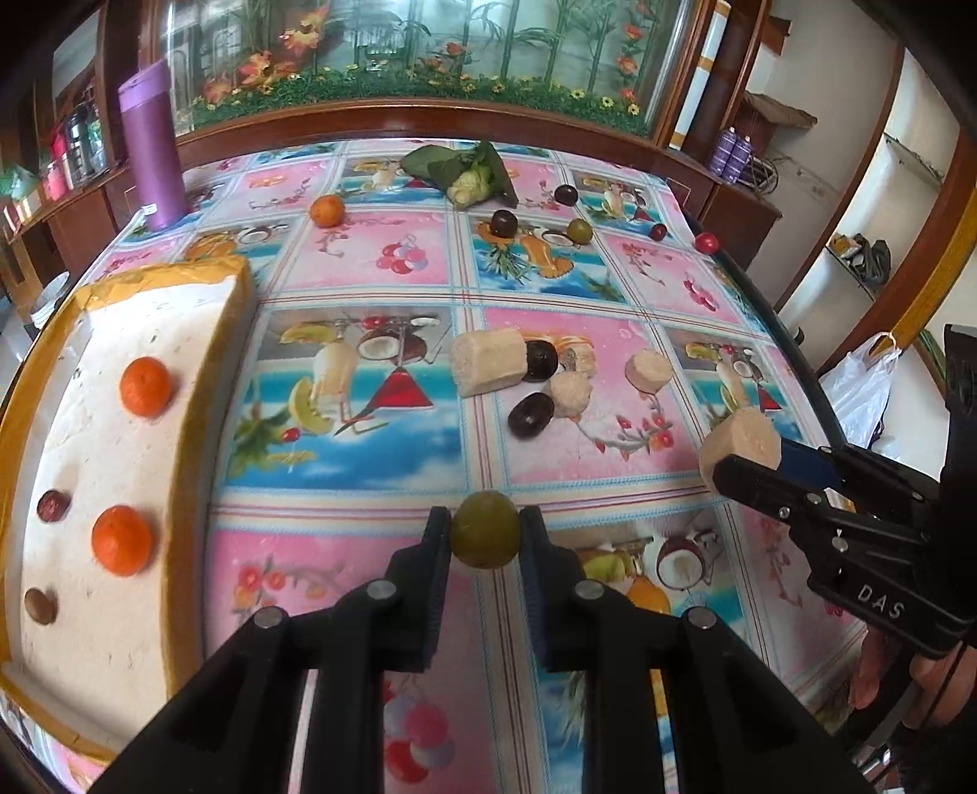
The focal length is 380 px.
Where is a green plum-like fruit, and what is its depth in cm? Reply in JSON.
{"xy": [486, 539], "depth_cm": 10.8}
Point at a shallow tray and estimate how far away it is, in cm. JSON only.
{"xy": [236, 287], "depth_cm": 17.3}
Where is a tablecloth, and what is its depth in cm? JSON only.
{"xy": [361, 275], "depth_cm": 24.5}
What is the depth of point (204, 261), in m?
0.184
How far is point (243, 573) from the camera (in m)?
0.130
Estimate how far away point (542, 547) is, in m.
0.093
